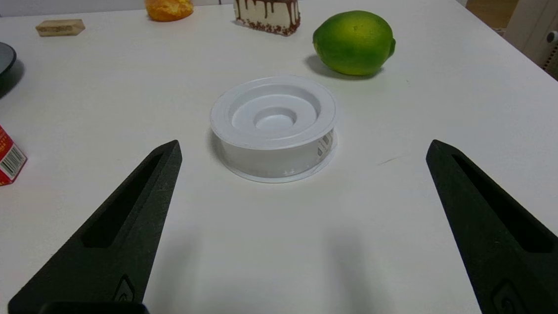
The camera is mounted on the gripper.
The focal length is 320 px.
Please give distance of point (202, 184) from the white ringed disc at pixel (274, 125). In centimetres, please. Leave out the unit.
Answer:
7.9
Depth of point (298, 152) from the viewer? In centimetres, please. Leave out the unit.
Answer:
24.4
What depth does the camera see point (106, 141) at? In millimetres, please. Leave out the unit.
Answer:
302
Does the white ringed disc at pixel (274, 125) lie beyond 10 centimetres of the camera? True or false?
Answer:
True.
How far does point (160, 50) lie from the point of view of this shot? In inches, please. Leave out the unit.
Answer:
18.2
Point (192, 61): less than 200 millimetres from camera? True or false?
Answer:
False.
